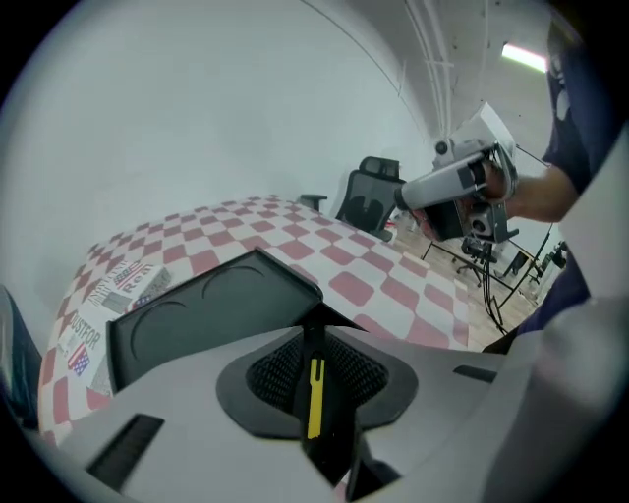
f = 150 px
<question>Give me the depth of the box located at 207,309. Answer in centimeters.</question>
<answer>Approximately 14.2 cm</answer>
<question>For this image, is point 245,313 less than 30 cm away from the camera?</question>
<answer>Yes</answer>
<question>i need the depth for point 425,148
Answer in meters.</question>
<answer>Approximately 2.856 m</answer>
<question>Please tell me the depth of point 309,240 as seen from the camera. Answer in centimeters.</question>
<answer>Approximately 43.7 cm</answer>
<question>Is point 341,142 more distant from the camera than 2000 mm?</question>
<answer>No</answer>
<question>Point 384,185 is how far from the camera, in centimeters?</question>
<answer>Approximately 107.5 cm</answer>
